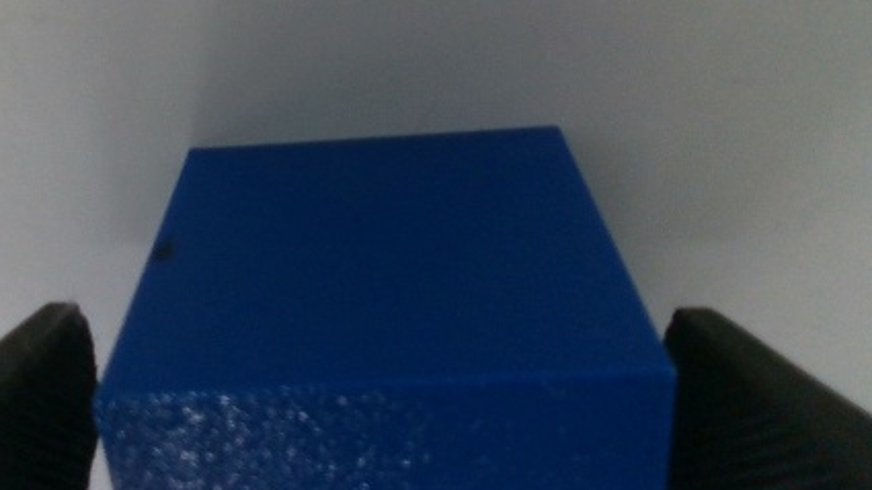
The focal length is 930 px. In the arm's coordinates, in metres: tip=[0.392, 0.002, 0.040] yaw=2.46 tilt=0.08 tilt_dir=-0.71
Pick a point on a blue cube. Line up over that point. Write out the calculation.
Blue cube: at (388, 341)
Spot straight below the gripper: (381, 280)
Error right in the image ≈ 0.001 m
Error up in the image ≈ 0.020 m, after correcting for the viewing angle (in raw pixels, the point is below the landing spot)
Image right, in the arm's axes = (cos(yaw), sin(yaw)) = (cos(2.46), sin(2.46)) = (-0.777, 0.630)
Image up, in the arm's axes = (-sin(yaw), cos(yaw)) = (-0.630, -0.777)
Move = error right × image right + error up × image up = 0.001 × (-0.777, 0.630) + 0.020 × (-0.630, -0.777) = (-0.013, -0.015) m
New position = tip + move = (0.392, 0.002) + (-0.013, -0.015) = (0.379, -0.013) m
Distance to move = √((-0.013)² + (-0.015)²) = 0.01985 m
Lined up before the move (within 0.02 m)? 0.01985 < 0.02, so yes
